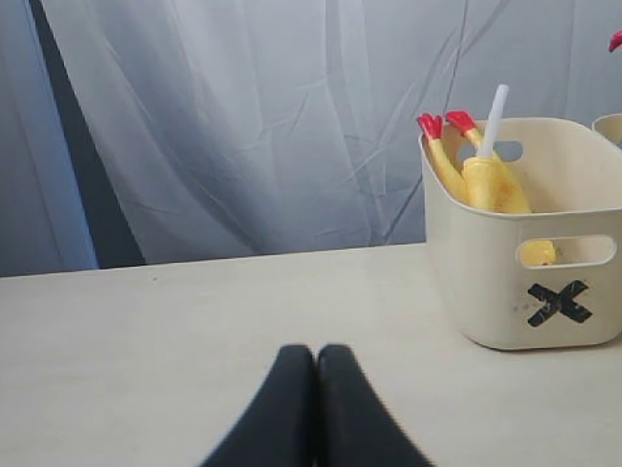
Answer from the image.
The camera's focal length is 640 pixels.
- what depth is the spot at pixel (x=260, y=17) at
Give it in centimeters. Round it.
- 80 cm.
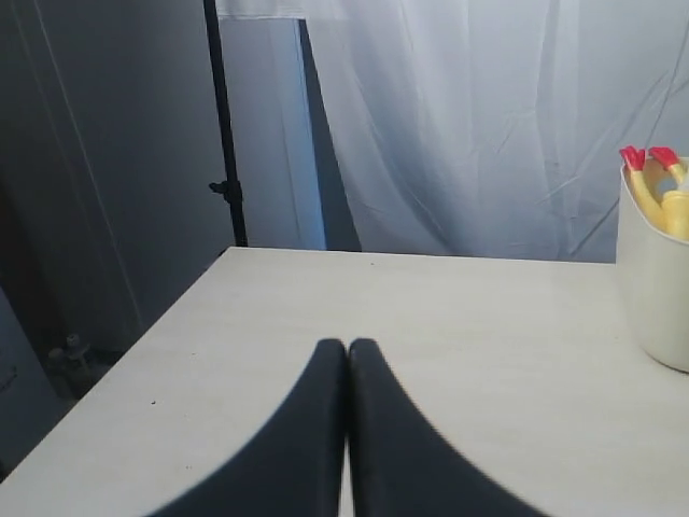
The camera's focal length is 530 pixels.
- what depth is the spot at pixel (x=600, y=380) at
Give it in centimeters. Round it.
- 53 cm.
